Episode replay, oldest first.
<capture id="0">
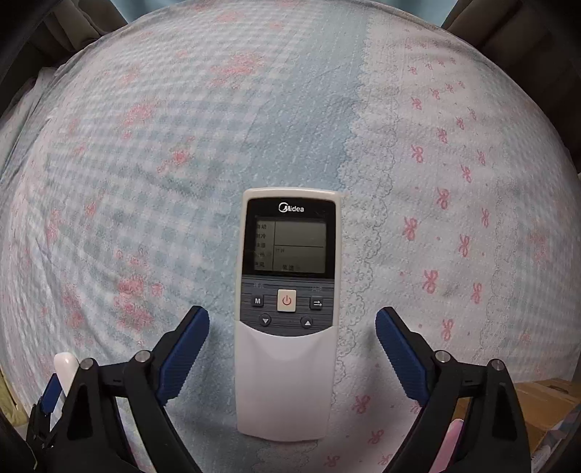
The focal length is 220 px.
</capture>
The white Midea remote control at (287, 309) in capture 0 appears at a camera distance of 11.1 cm.
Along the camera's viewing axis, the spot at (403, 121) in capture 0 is 14.1 cm out.
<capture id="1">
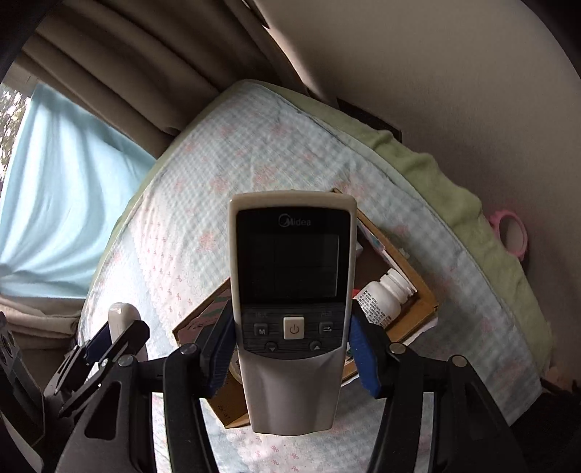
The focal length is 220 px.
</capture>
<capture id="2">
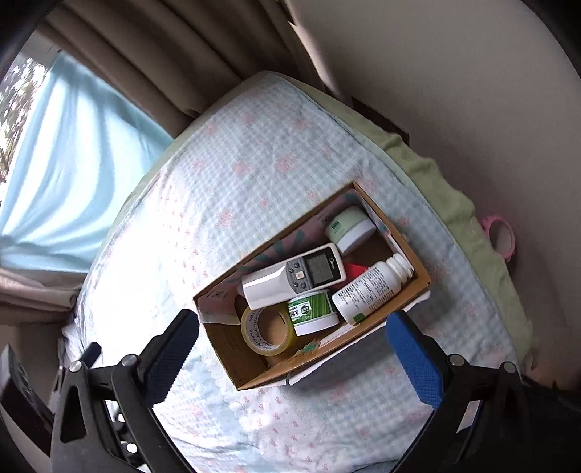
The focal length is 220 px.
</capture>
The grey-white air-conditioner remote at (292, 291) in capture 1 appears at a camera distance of 9.8 cm.
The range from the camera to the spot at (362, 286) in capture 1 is 28.6 cm.
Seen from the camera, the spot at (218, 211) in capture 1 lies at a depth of 42.5 cm.
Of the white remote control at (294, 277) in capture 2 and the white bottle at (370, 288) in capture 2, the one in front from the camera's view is the white bottle.
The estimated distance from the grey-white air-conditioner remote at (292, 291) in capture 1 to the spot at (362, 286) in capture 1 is 21.3 cm.
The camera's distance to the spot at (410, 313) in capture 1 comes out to 19.9 cm.
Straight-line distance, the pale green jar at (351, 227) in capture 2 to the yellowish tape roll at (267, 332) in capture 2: 23.8 cm.
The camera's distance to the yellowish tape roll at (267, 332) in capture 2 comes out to 38.8 cm.
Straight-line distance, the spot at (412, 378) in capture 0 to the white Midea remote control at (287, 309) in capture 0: 6.9 cm.
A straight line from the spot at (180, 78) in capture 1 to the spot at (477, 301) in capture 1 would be 88.1 cm long.
